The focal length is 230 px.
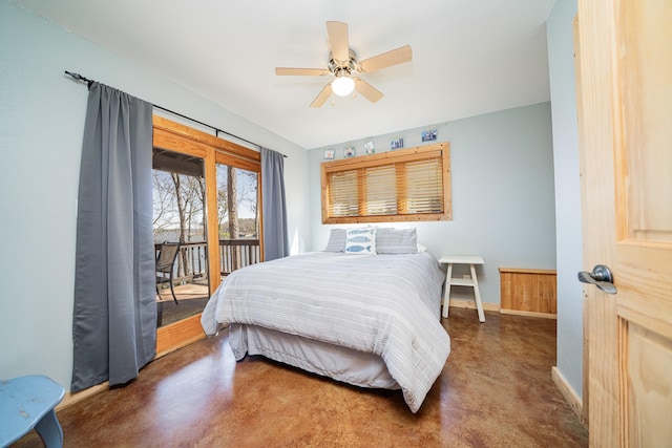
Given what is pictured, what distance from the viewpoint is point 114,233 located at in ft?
5.41

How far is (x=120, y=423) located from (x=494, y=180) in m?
3.95

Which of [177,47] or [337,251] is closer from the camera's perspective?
[177,47]

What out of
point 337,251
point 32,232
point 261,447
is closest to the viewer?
point 261,447

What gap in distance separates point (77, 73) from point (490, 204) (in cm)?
404

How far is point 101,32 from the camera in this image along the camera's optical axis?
1.60 m

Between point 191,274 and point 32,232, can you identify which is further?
point 191,274

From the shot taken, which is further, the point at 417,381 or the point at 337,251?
the point at 337,251

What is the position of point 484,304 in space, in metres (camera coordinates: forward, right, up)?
(2.92, 1.88, -1.02)

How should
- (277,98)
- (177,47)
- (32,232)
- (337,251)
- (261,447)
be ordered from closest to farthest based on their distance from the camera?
(261,447)
(32,232)
(177,47)
(277,98)
(337,251)

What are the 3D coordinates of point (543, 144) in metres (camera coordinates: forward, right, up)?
(2.67, 2.40, 0.92)

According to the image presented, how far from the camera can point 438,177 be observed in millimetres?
3191

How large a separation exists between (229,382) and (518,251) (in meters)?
3.27

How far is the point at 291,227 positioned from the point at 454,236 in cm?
235

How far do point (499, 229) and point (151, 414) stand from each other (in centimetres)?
363

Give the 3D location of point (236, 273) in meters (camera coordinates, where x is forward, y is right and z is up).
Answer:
(1.95, -0.84, -0.42)

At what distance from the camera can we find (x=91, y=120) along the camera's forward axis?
1624mm

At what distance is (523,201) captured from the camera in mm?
2768

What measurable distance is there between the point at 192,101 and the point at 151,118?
510mm

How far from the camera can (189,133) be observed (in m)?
2.28

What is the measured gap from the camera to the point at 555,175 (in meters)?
1.49

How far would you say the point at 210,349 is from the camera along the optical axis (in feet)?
6.94

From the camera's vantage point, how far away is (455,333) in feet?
7.59
